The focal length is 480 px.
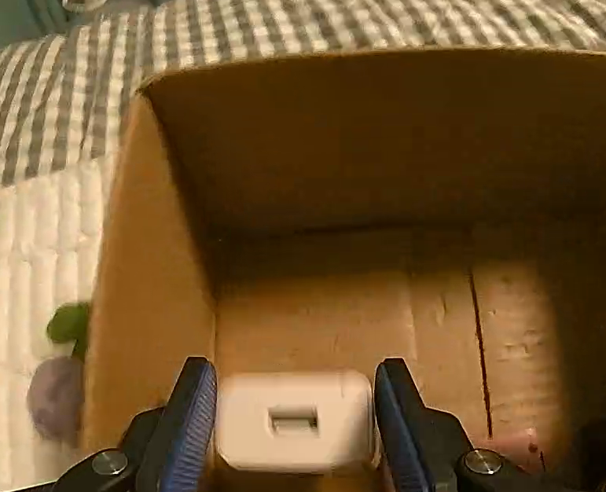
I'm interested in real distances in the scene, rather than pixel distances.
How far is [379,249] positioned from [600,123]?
0.117 metres

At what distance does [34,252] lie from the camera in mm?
241

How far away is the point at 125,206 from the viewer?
4.91 inches

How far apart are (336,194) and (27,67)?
1.025ft

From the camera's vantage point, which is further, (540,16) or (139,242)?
(540,16)

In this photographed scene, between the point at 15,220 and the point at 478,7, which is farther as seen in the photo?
the point at 478,7

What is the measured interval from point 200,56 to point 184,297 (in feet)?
0.707

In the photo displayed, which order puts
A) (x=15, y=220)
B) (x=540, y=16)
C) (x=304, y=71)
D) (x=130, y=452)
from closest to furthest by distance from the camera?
(x=130, y=452) → (x=304, y=71) → (x=15, y=220) → (x=540, y=16)

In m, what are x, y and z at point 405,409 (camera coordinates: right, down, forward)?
(0.022, 0.035, 0.098)

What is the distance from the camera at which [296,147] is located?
17.2 cm

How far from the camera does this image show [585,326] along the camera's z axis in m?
0.203

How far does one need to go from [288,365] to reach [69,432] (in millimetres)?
107

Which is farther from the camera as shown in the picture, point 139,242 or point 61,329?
point 61,329

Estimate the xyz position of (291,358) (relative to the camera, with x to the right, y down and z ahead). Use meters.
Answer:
(-0.005, 0.049, 0.208)

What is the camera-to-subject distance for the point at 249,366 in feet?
0.681

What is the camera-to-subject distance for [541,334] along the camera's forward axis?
8.03 inches

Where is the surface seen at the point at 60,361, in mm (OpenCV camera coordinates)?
(-118, 56, 210)

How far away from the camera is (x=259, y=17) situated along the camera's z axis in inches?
13.47

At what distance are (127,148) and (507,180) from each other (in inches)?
6.12

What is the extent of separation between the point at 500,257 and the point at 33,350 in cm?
23.5

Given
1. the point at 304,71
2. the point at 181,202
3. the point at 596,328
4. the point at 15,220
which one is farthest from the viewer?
the point at 15,220

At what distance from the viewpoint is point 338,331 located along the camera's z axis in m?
0.212

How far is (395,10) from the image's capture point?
1.104 ft
